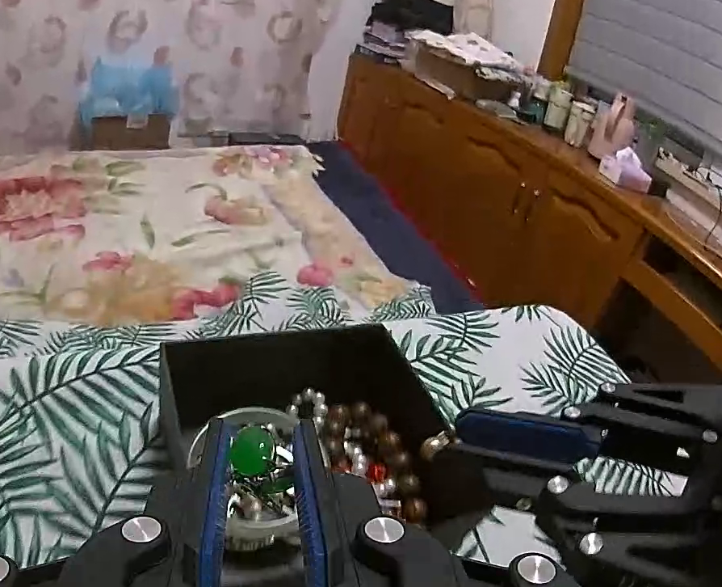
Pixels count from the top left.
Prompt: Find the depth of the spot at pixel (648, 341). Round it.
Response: roughly 1.4 metres

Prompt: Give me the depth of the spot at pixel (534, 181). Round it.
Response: roughly 1.5 metres

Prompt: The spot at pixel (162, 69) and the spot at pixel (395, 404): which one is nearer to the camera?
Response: the spot at pixel (395, 404)

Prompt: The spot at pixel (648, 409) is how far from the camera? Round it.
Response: roughly 0.2 metres

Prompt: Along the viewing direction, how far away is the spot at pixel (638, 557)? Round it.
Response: roughly 0.1 metres

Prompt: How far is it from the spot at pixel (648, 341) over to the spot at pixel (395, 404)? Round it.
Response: roughly 1.4 metres

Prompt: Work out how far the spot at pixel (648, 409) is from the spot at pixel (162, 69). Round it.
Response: roughly 2.0 metres

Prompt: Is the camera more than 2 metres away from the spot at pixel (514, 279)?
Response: no

